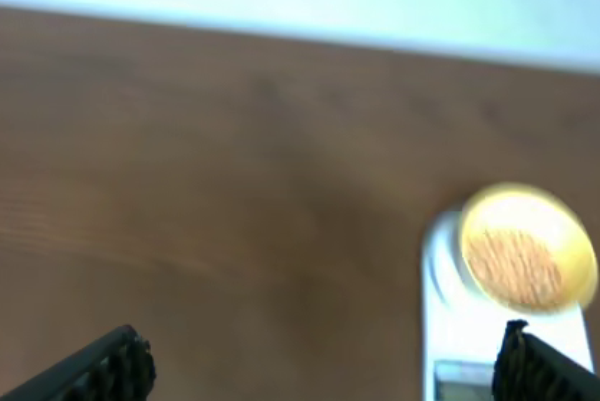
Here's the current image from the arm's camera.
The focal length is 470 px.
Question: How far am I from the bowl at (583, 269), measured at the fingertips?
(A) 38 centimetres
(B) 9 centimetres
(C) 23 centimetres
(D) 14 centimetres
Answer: (A)

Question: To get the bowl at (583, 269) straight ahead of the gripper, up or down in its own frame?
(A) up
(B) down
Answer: (B)

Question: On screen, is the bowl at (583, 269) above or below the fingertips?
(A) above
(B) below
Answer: (A)

